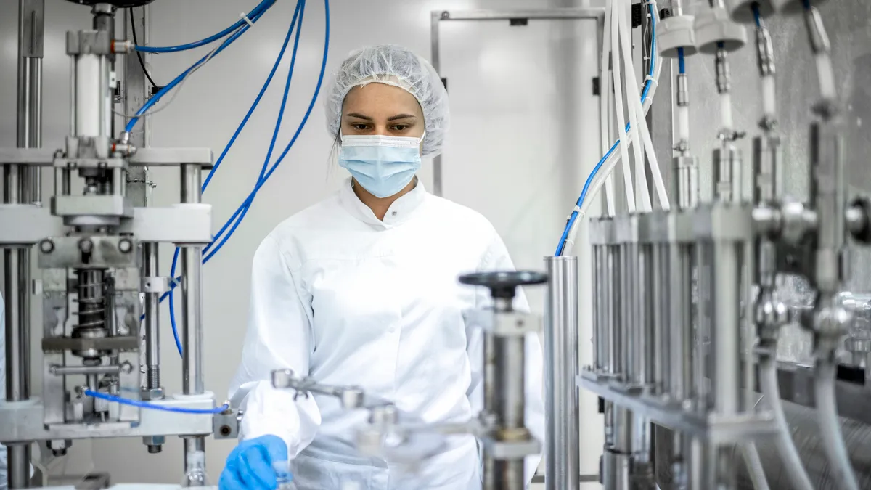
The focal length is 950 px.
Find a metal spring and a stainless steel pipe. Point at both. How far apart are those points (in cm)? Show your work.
Metal spring: at (91, 299), depth ≈ 124.3 cm
Stainless steel pipe: at (191, 321), depth ≈ 134.0 cm
Difference in the image plane ≈ 11.4 cm
Depth difference = 134.0 - 124.3 = 9.7 cm
Distance = √(difference in the image plane² + depth difference²) = √(11.4² + 9.7²) = 15.0 cm
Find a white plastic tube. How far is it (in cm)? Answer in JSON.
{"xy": [88, 96], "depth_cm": 124.9}
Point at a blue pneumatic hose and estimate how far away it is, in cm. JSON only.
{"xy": [152, 406], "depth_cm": 126.4}
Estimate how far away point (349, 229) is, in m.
1.749
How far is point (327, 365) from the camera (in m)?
1.657
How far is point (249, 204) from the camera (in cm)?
232.6
